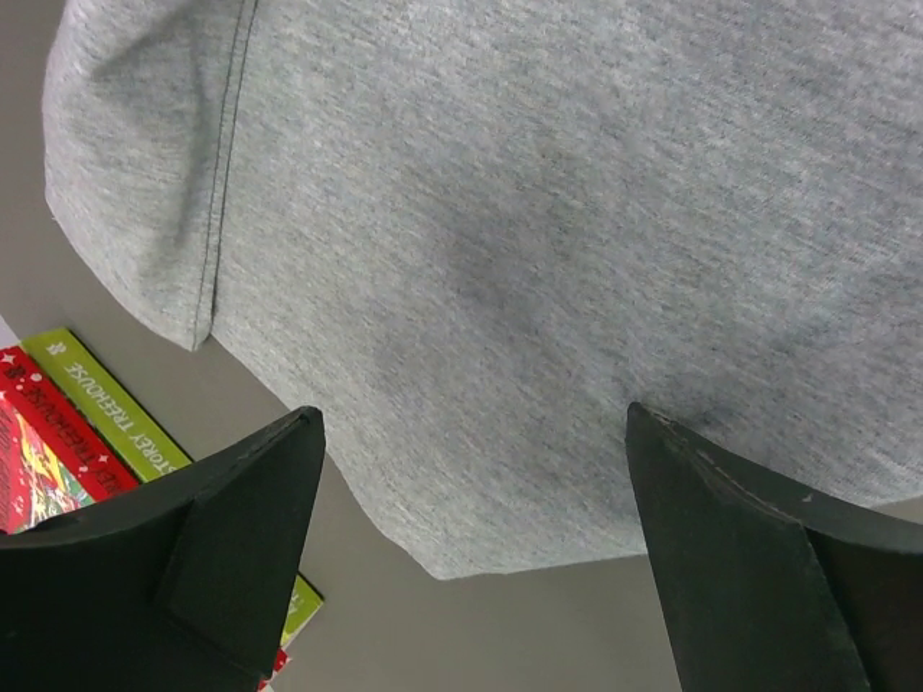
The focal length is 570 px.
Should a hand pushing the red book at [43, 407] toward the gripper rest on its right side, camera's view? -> no
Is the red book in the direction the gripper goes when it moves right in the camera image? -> no
